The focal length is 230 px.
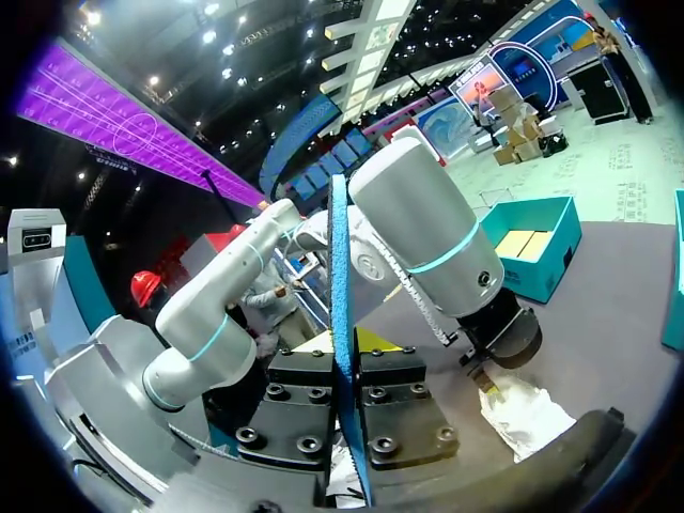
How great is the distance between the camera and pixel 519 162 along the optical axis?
3.283 m

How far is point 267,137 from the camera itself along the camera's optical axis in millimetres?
7394

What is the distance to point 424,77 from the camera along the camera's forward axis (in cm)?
679.9

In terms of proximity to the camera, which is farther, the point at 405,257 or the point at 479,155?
the point at 479,155

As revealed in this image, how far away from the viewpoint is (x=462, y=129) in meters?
6.696

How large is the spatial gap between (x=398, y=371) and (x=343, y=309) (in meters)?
0.035

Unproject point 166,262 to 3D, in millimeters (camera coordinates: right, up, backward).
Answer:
(-5718, -515, -5495)

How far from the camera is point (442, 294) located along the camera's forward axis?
0.218 meters

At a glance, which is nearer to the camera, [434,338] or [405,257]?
[405,257]

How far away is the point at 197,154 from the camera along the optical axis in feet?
18.415

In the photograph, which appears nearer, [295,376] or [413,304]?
[295,376]

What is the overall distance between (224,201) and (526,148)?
29.569 feet

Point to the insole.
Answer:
(340, 310)

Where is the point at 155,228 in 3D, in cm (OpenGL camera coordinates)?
(-637.7, 59.7, -554.9)

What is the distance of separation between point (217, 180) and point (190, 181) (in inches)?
41.32

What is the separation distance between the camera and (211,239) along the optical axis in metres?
4.811

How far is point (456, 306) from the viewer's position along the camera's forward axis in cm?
21.5

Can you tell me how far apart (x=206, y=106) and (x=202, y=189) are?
349.0 cm
